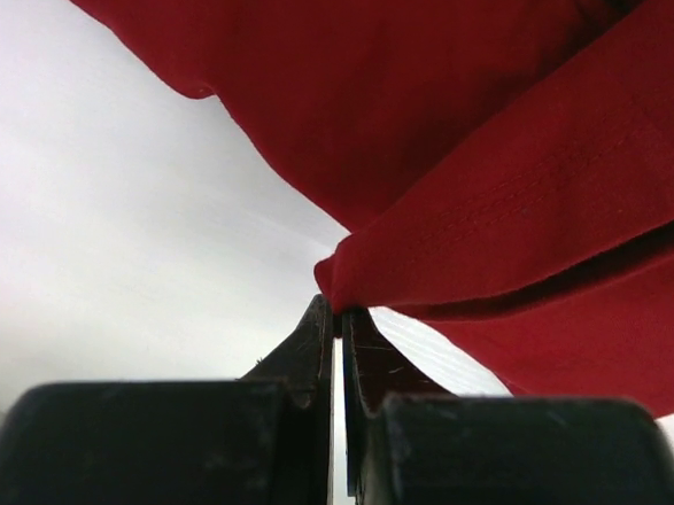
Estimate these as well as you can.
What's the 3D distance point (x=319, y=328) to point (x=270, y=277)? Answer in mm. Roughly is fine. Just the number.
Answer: 96
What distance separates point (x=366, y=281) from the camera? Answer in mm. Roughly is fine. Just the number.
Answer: 135
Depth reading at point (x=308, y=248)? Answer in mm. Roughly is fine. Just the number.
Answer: 187
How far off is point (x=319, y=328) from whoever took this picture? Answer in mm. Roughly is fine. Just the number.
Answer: 108
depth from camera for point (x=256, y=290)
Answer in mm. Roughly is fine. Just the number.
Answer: 207
